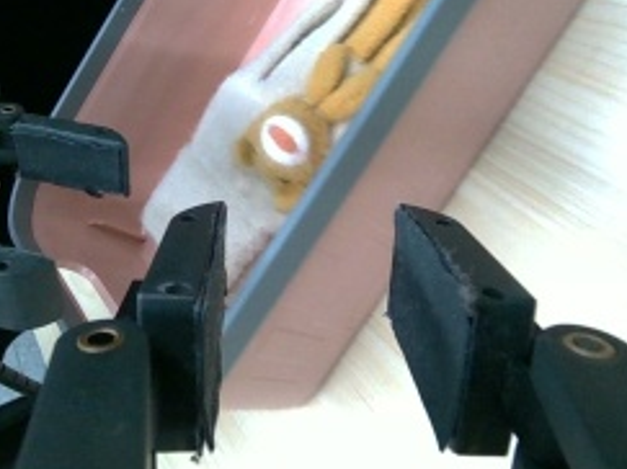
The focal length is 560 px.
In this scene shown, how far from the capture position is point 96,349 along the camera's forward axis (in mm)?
65

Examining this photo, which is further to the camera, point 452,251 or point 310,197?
point 310,197

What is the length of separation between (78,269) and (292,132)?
15.4 centimetres

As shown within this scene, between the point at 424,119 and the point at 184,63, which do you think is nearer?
the point at 424,119

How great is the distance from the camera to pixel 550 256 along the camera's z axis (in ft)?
0.726

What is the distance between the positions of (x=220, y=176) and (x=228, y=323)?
0.354 feet

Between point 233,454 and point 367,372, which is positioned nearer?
point 367,372

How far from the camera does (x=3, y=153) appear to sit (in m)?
0.190

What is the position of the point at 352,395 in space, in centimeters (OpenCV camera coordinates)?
(1.6, 7.0, 25.0)

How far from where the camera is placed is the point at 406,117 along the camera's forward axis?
19.1 centimetres

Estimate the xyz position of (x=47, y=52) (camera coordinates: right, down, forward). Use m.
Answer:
(-0.414, -0.283, 0.821)

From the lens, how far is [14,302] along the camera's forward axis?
0.432ft

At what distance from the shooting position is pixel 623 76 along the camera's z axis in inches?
8.85

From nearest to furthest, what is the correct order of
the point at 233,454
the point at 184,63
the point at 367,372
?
the point at 367,372 → the point at 233,454 → the point at 184,63

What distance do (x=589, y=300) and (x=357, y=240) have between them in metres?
0.084

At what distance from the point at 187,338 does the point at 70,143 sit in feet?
0.448

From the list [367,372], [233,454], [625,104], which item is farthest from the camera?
[233,454]

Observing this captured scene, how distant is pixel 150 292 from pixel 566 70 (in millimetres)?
222

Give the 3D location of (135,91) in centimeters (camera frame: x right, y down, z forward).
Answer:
(-10.5, -8.4, 31.7)

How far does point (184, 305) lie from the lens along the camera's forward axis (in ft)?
0.227

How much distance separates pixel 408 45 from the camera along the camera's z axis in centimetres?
17.1

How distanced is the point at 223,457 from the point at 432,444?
0.358 ft

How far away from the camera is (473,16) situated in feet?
0.616
